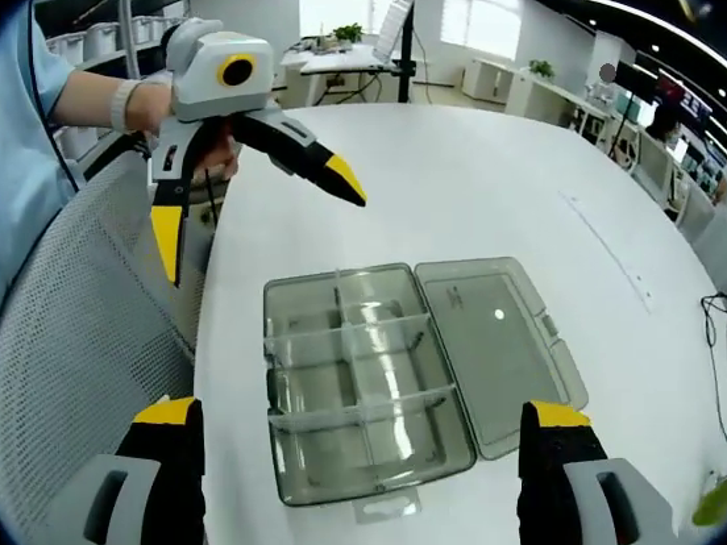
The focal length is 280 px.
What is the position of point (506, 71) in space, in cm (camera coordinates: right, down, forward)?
(216.1, -307.9, 300.3)

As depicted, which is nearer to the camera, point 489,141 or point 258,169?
point 258,169

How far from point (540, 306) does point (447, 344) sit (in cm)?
10.4

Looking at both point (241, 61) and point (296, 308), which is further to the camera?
point (296, 308)

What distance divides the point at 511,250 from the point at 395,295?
0.557 feet

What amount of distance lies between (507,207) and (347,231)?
0.240m

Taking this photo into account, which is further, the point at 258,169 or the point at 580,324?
the point at 258,169

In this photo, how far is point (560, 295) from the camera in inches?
10.28

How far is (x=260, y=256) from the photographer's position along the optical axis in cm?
28.7

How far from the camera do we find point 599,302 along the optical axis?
0.254m

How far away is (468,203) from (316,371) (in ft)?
0.969

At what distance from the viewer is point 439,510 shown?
0.137 metres

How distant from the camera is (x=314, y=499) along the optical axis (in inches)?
4.42

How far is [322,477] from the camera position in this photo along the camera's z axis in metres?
0.153

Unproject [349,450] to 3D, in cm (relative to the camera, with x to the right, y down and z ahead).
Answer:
(-1.0, 12.5, 16.7)

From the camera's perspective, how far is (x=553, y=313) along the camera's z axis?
245 millimetres

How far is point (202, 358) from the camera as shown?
0.208 meters
